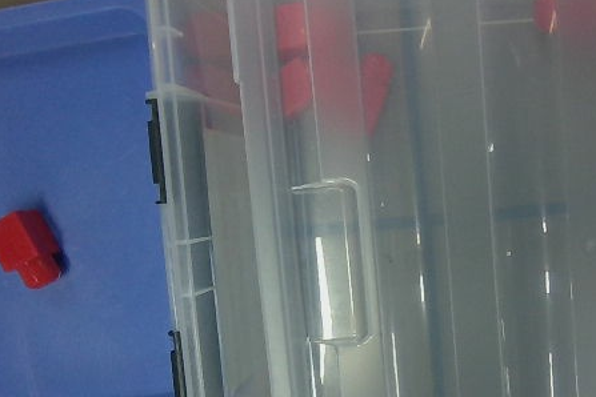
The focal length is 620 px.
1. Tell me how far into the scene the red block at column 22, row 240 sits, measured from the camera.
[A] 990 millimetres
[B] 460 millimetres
[B] 460 millimetres
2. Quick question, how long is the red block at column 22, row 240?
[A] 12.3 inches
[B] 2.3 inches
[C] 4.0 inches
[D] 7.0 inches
[B] 2.3 inches
